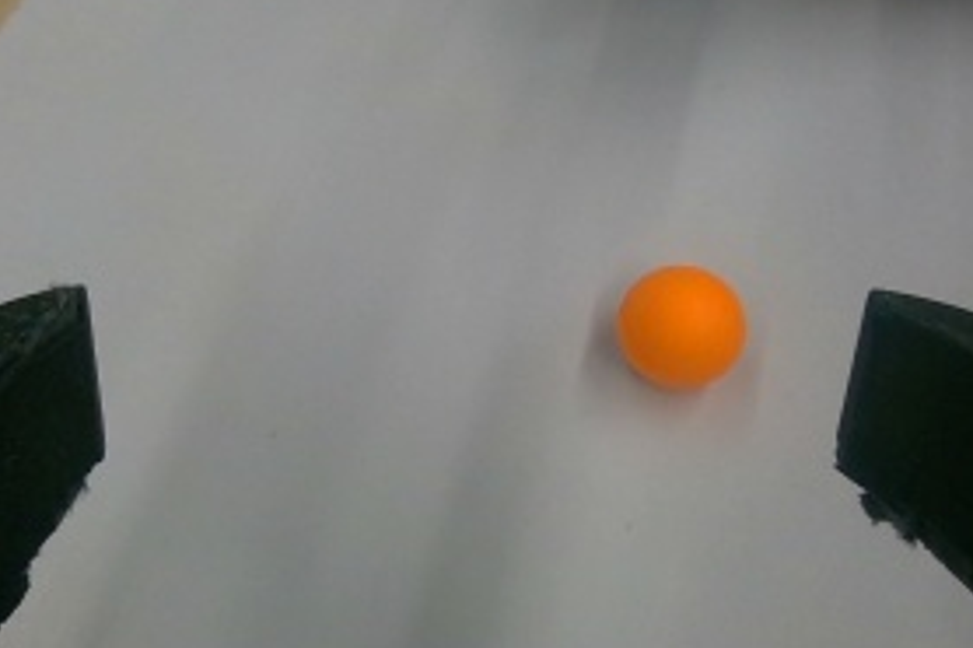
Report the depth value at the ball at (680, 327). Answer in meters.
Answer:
about 0.239 m
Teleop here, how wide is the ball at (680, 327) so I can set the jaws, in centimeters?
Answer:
about 4.0 cm
